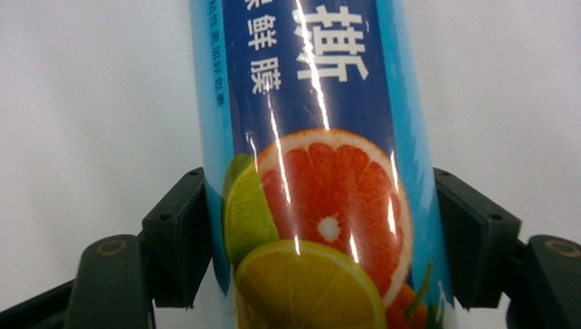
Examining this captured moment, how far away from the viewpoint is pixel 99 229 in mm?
106

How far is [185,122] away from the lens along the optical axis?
11.1 cm

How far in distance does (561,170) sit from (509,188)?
0.073 feet

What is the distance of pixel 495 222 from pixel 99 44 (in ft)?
0.459

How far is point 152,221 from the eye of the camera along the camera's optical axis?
63 millimetres

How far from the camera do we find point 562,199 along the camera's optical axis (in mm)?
113

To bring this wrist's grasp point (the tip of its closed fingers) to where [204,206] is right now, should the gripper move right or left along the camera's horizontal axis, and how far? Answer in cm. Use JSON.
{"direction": "left", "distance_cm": 3.1}

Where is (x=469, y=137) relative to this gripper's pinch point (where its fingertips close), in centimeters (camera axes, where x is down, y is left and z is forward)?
(-1.7, -6.0, 0.2)

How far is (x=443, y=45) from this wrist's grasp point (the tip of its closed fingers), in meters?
0.075

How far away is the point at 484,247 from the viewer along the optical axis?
0.064 m

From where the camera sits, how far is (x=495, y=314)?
93mm

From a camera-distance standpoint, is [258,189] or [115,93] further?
[115,93]

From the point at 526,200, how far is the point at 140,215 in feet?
0.473

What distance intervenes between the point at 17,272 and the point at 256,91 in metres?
0.112

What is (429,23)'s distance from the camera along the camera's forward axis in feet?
0.389

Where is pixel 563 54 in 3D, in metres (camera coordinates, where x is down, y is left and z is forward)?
(-0.044, -0.110, 0.119)

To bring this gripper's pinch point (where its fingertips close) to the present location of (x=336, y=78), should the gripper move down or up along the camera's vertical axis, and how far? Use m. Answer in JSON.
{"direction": "up", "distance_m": 0.023}

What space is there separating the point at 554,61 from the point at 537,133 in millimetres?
31

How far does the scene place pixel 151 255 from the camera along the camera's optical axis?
0.064 meters

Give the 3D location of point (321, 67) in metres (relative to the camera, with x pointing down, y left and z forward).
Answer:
(-0.018, -0.006, 0.056)

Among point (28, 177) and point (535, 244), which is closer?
point (535, 244)

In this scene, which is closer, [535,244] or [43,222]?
[535,244]

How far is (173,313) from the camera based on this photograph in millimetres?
92

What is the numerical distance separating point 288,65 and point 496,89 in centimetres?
10.2

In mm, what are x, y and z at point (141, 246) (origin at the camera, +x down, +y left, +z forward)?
(18, 32, 64)
